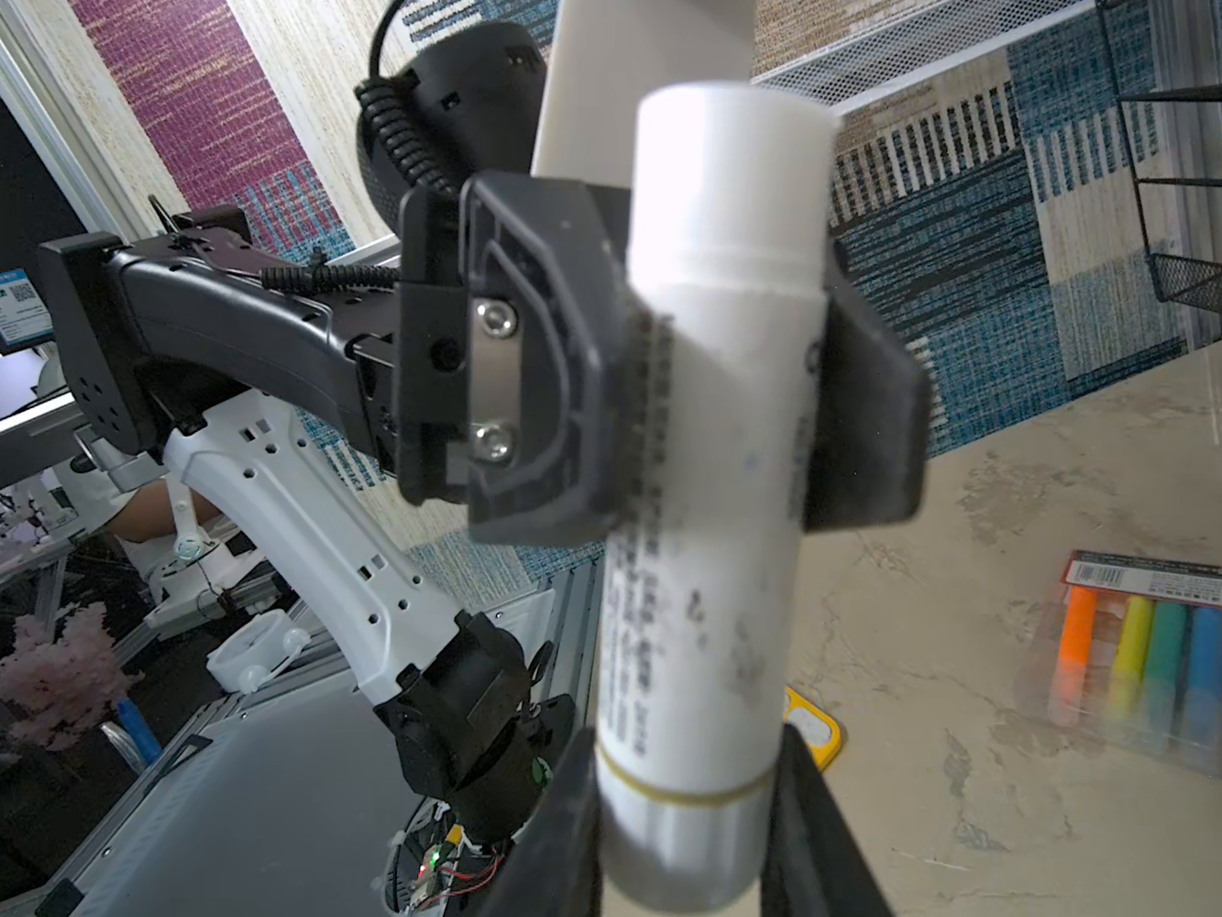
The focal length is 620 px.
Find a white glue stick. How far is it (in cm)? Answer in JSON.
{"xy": [734, 155], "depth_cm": 6.3}
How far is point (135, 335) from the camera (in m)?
0.331
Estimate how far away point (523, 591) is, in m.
0.755
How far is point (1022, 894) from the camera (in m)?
0.295
